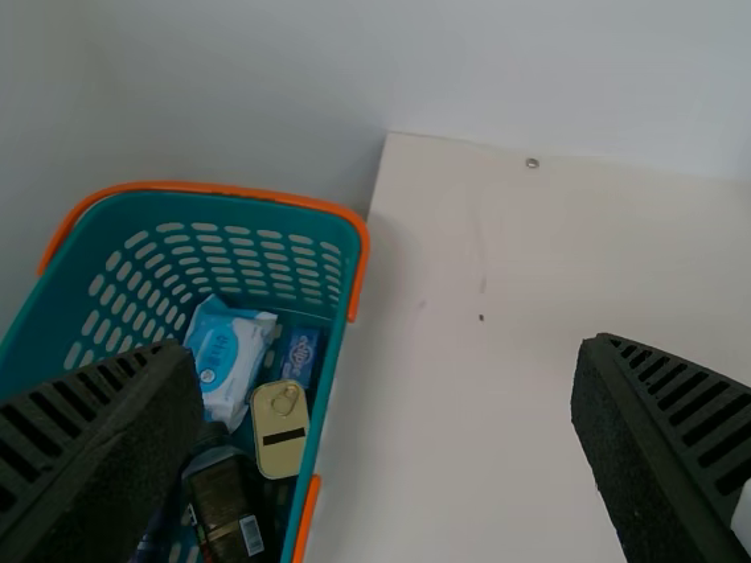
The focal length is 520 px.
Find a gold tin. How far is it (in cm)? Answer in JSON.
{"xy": [280, 430], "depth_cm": 52.6}
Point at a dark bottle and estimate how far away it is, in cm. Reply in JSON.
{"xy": [233, 520], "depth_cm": 46.6}
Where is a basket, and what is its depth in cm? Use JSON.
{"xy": [347, 283], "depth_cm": 43.4}
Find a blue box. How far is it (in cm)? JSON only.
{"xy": [300, 354], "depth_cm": 59.2}
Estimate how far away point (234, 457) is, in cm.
49.7
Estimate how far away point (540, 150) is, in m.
0.592
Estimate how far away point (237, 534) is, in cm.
46.1
